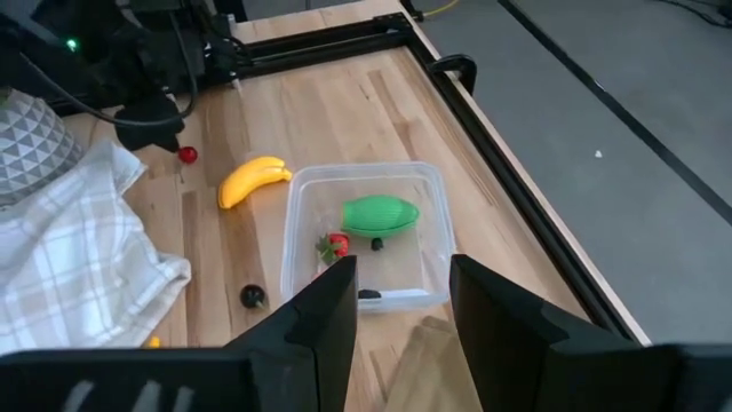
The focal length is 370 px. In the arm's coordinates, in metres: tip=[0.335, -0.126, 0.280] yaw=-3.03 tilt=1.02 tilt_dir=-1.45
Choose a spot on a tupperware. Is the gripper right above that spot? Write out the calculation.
Tupperware: at (366, 245)
Going straight down, the gripper lands: below the picture
Gap right in the picture ~ -0.023 m
Gap up in the picture ~ 0.181 m
Picture right, in the arm's axes = (cos(yaw), sin(yaw)) = (cos(-3.03), sin(-3.03)) = (-0.994, -0.111)
Picture up, in the arm's axes = (-sin(yaw), cos(yaw)) = (0.111, -0.994)
Move = gap right * picture right + gap up * picture up = -0.023 * (-0.994, -0.111) + 0.181 * (0.111, -0.994) = (0.043, -0.177) m
Target = tip + move = (0.335, -0.126) + (0.043, -0.177) = (0.378, -0.303) m
Distance to move = sqrt(0.043**2 + (-0.177)**2) = 0.182 m
Lined up (within 0.02 m)? 0.182 >= 0.02, so no
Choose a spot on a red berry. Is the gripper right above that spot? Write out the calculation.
Red berry: at (334, 243)
Going straight down, the gripper lands: below the picture
Gap right in the picture ~ -0.057 m
Gap up in the picture ~ 0.165 m
Picture right, in the arm's axes = (cos(yaw), sin(yaw)) = (cos(-3.03), sin(-3.03)) = (-0.994, -0.111)
Picture up, in the arm's axes = (-sin(yaw), cos(yaw)) = (0.111, -0.994)
Move = gap right * picture right + gap up * picture up = -0.057 * (-0.994, -0.111) + 0.165 * (0.111, -0.994) = (0.075, -0.158) m
Target = tip + move = (0.335, -0.126) + (0.075, -0.158) = (0.410, -0.284) m
Distance to move = sqrt(0.075**2 + (-0.158)**2) = 0.175 m
Lined up (within 0.02 m)? 0.175 >= 0.02, so no
